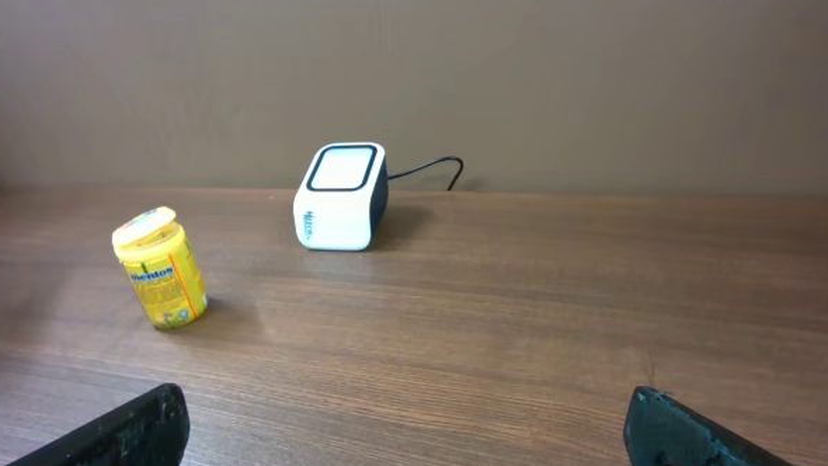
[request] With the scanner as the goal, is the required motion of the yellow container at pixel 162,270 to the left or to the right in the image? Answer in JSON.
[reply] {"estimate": "right"}
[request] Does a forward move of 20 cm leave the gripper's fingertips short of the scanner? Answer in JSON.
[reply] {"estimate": true}
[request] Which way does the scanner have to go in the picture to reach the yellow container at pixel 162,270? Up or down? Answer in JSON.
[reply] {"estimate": "down"}
